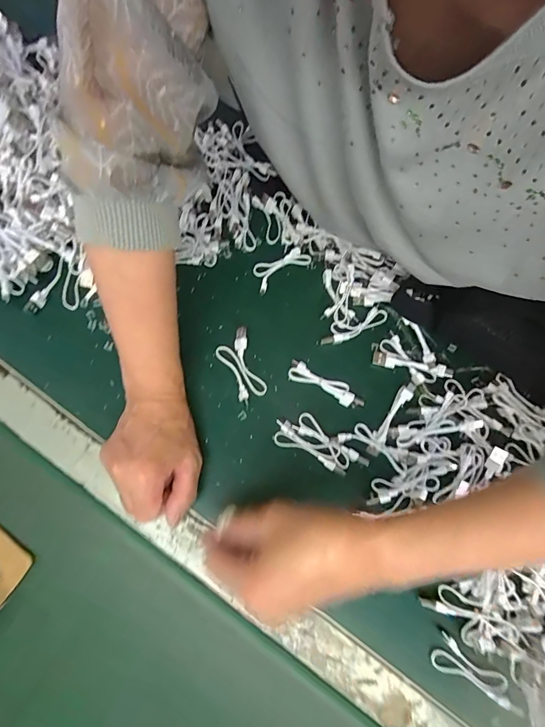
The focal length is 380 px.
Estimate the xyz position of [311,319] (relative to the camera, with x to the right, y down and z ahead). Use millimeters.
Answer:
(42, -47, 402)

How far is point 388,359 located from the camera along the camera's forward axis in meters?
0.385

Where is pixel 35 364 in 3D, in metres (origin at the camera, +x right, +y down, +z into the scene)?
(-0.238, 0.001, 0.380)

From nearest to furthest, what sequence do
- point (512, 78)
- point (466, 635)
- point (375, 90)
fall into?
point (512, 78), point (375, 90), point (466, 635)

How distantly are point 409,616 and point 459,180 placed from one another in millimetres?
353

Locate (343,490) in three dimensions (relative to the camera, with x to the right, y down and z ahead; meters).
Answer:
(0.067, 0.119, 0.354)

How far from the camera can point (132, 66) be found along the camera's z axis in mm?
203

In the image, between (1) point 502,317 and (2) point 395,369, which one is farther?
(2) point 395,369

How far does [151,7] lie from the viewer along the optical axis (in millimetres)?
184

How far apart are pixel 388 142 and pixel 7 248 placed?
1.211 feet

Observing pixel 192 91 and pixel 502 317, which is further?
pixel 502 317

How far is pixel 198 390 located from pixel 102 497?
133 millimetres

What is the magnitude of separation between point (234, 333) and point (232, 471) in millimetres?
139

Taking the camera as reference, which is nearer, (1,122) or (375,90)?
(375,90)

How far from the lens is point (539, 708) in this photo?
0.307 meters

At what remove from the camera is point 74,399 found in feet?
1.221

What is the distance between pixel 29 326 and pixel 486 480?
0.478 m

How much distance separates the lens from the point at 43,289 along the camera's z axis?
38.6 centimetres

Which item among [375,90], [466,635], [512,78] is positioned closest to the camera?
[512,78]

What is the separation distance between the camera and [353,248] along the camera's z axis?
0.407 metres

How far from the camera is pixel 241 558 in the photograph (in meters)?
0.255

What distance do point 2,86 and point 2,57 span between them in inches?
4.12

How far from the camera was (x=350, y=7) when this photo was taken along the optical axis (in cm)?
17.3
